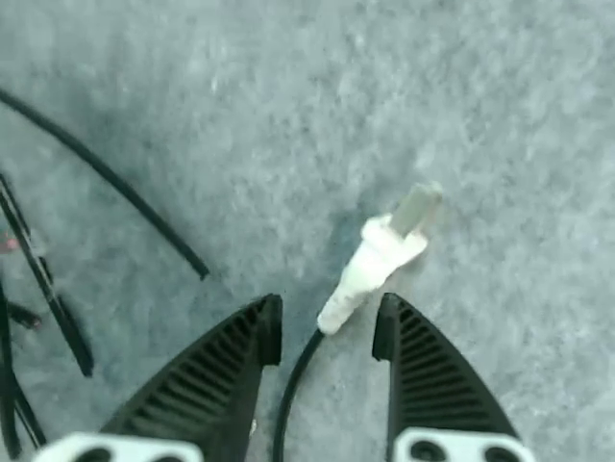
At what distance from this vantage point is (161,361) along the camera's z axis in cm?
15.8

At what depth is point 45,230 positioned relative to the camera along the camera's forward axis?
154 millimetres

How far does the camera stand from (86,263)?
6.06 inches

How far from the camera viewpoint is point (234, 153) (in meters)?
0.134

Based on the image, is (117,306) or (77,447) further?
(117,306)

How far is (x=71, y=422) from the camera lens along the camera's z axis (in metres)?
0.173

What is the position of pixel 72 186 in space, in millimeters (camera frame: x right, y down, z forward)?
(-84, -15, 148)

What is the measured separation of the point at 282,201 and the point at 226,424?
7.0 centimetres

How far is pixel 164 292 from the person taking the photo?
151 millimetres

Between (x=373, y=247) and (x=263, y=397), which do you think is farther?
(x=263, y=397)

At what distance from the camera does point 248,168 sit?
13.4 centimetres

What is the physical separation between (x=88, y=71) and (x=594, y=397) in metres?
0.185

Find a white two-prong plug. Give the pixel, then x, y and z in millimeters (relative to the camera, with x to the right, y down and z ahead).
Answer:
(382, 252), at (19, 6, 124)

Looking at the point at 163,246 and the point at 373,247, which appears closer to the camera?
the point at 373,247

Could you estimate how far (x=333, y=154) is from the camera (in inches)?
5.02

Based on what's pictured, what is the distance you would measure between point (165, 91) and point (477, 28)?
0.299 feet

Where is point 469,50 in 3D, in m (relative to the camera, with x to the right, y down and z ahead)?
(0.040, -0.047, 0.114)

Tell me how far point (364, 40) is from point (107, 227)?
0.103 m
